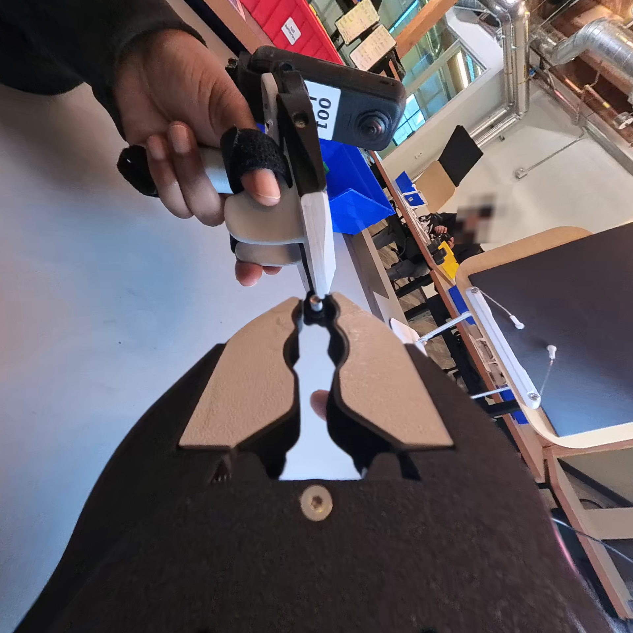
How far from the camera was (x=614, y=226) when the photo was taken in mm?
3399

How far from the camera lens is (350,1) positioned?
2696 millimetres

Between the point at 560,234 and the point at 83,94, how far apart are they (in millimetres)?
691

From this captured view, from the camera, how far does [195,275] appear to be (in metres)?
0.23

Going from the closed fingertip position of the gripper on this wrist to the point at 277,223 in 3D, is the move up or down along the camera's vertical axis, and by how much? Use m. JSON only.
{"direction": "up", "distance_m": 0.043}

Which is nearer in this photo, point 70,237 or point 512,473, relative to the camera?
point 512,473

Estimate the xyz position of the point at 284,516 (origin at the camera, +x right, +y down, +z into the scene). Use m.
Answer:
(-0.006, 0.036, 0.048)

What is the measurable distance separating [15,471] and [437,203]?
2.34 metres

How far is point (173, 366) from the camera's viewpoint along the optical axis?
0.585 feet

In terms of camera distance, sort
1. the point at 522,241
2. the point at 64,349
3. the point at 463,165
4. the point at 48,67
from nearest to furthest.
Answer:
the point at 64,349, the point at 48,67, the point at 522,241, the point at 463,165

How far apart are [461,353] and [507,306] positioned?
4.246ft

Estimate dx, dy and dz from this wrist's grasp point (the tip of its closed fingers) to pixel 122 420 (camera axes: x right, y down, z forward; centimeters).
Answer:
(-10.5, 6.5, 0.1)

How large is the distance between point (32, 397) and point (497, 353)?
0.54 metres

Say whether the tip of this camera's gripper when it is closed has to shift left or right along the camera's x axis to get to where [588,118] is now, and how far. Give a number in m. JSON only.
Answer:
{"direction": "right", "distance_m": 3.583}

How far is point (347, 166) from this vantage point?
62.0 centimetres

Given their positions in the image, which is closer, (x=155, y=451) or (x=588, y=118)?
(x=155, y=451)

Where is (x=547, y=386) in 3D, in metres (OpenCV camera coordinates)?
(0.352, 0.106, 0.405)

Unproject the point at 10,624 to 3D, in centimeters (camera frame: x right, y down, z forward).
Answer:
(-10.9, 10.9, 9.4)

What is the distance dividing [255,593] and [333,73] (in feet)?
0.83

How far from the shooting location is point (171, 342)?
18.5 cm

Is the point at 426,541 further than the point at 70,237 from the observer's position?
No

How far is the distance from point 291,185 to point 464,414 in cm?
13.8

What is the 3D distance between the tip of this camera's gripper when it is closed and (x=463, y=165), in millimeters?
2178

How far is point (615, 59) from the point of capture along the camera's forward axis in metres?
2.44

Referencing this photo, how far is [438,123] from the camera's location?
4.42 m

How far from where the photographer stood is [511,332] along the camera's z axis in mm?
446

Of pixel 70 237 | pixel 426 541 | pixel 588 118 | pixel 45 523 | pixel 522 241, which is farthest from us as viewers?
pixel 588 118
